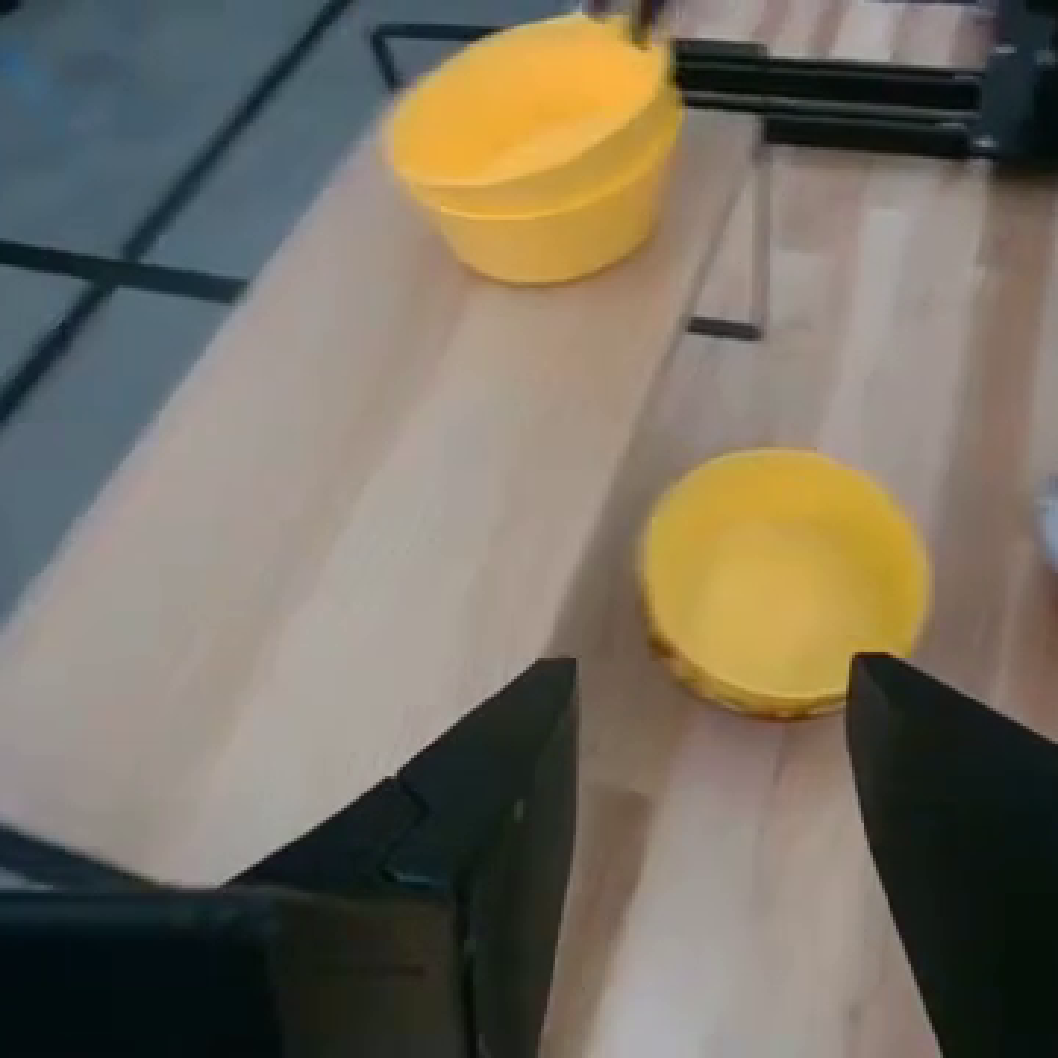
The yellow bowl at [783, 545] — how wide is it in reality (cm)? around 12.0 cm
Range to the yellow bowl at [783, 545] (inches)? around 17.7 in
